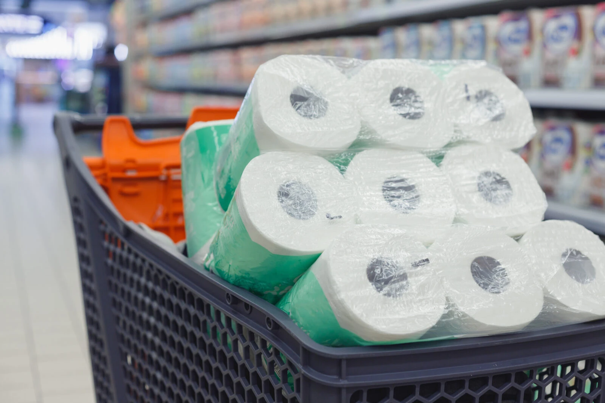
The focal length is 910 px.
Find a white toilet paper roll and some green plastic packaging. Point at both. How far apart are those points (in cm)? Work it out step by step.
White toilet paper roll: at (287, 117), depth: about 103.1 cm
Green plastic packaging: at (201, 182), depth: about 124.2 cm
Offset in the image plane: about 14.0 cm
Depth offset = 124.2 - 103.1 = 21.1 cm
Distance = sqrt(offset in the image plane^2 + depth offset^2) = sqrt(14.0^2 + 21.1^2) = 25.3 cm
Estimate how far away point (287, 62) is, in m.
1.070
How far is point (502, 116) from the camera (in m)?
1.150
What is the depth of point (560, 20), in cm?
185.7
